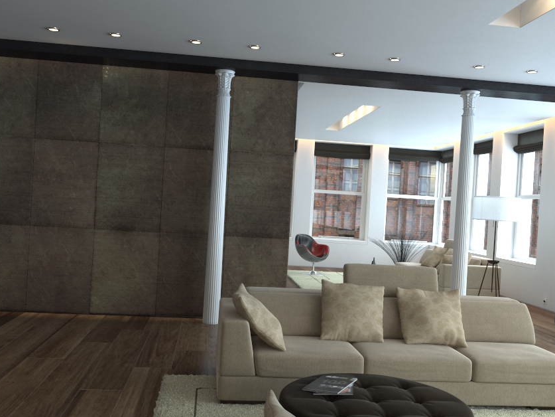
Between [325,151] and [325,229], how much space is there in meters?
1.89

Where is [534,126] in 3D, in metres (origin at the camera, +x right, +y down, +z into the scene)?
(4.37, -1.39, 10.02)

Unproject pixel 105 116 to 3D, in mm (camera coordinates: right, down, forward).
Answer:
(-1996, -1067, 6842)

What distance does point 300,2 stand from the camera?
467cm

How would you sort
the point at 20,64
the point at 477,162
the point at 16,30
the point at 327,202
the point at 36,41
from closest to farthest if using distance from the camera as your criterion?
the point at 16,30, the point at 36,41, the point at 20,64, the point at 477,162, the point at 327,202

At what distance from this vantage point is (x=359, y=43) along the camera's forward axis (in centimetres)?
569

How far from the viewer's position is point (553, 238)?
919 cm

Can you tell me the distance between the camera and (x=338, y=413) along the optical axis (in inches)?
118

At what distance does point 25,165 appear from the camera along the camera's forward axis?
6746 millimetres

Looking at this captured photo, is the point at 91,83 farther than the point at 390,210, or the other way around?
the point at 390,210

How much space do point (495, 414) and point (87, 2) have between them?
4529mm

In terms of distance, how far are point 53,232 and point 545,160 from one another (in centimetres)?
753

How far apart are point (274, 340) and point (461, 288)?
146 inches

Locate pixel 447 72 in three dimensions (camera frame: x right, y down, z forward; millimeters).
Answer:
(1923, -1530, 6642)

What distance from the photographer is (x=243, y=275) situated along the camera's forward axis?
7.04 metres

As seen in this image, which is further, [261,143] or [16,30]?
[261,143]

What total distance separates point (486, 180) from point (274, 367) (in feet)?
31.5

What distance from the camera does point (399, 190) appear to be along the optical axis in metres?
14.6

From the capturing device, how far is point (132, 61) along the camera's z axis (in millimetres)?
6540

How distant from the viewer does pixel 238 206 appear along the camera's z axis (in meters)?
7.03

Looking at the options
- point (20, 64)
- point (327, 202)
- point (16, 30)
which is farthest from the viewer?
point (327, 202)

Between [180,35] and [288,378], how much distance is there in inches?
138

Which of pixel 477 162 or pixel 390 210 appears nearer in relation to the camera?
pixel 477 162
